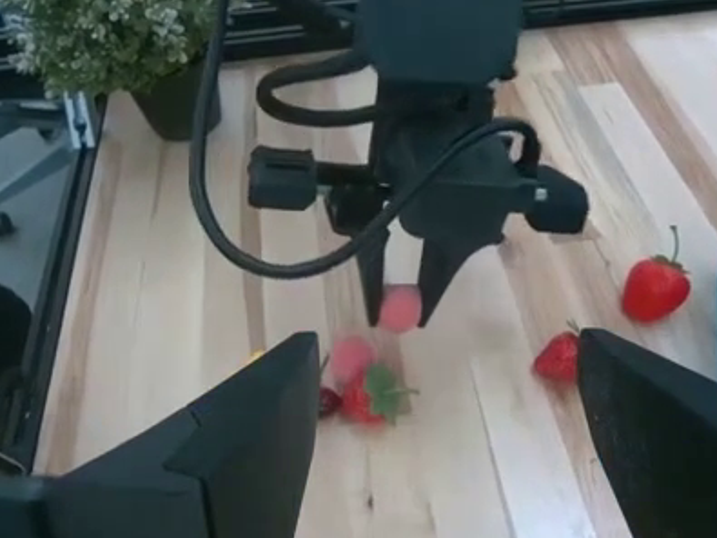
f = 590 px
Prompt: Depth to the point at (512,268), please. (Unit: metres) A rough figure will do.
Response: ~0.43 metres

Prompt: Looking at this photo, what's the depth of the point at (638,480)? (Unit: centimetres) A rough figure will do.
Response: ~8 centimetres

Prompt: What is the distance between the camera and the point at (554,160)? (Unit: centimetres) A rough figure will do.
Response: ~50 centimetres

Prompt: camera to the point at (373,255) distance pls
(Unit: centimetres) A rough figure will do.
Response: ~32 centimetres

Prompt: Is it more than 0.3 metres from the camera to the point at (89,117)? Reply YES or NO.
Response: YES

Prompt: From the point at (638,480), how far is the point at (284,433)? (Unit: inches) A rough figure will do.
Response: ~2 inches

